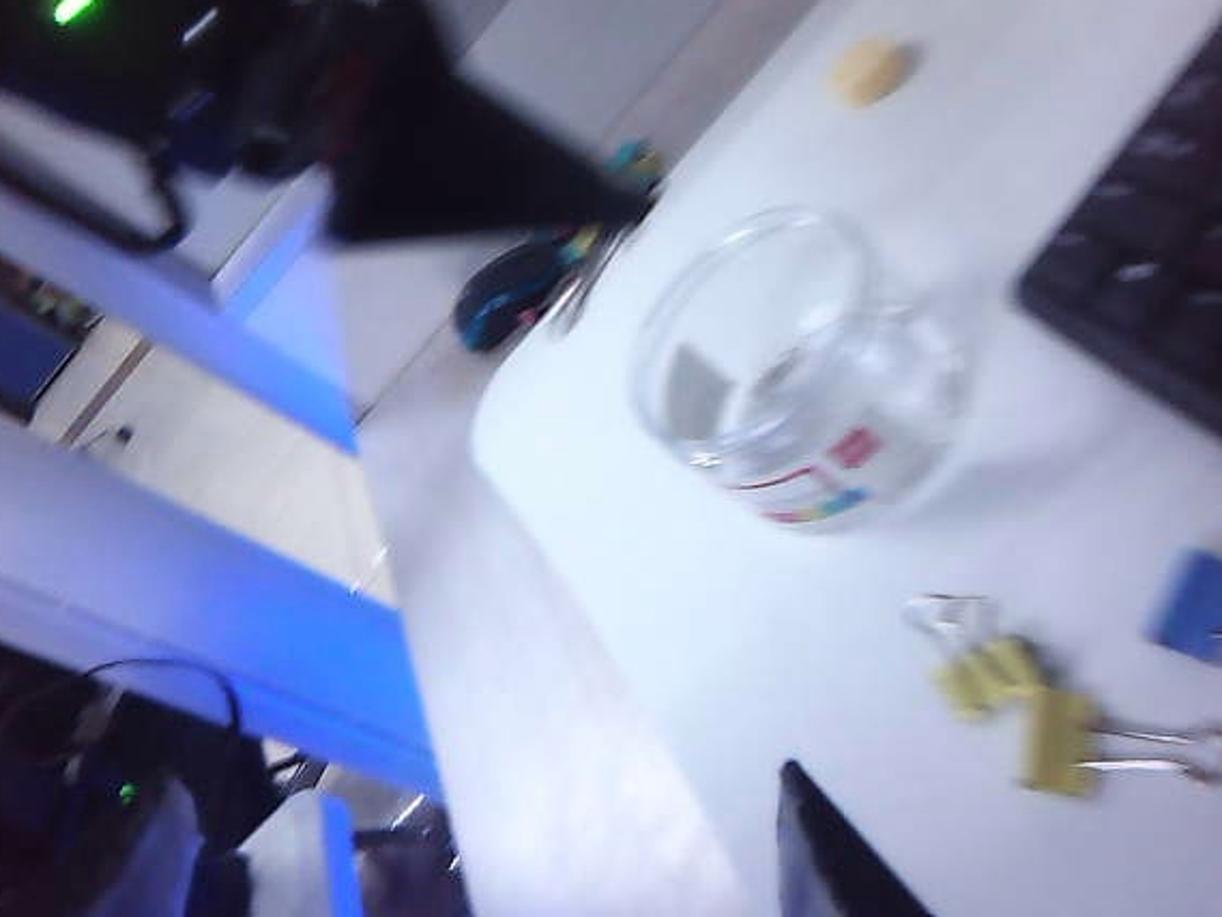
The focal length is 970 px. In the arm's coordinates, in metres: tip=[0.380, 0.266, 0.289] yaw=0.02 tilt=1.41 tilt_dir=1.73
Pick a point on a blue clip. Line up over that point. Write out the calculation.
Blue clip: pixel (1201, 626)
Going straight down, the gripper lands: below the image
Error right in the image ≈ 0.046 m
Error up in the image ≈ 0.097 m
Image right, in the arm's axes = (cos(yaw), sin(yaw)) = (cos(0.02), sin(0.02)) = (1.000, 0.020)
Image up, in the arm's axes = (-sin(yaw), cos(yaw)) = (-0.020, 1.000)
Move = error right * image right + error up * image up = 0.046 * (1.000, 0.020) + 0.097 * (-0.020, 1.000) = (0.044, 0.098) m
Goal = tip + move = (0.380, 0.266) + (0.044, 0.098) = (0.424, 0.364) m
Length of the move = sqrt(0.044^2 + 0.098^2) = 0.107 m
Lined up to begin with (within 0.02 m)? 0.107 >= 0.02, so no
